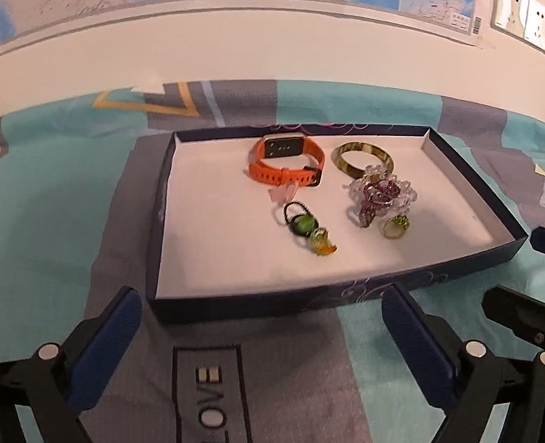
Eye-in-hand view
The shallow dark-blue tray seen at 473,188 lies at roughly 0.26 meters from the camera.
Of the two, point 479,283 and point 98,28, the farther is point 98,28.
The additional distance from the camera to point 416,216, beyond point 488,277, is 0.05 meters.
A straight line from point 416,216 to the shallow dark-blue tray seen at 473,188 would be 0.08 meters long.
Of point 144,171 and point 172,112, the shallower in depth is point 144,171.
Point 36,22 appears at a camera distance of 0.23 meters.
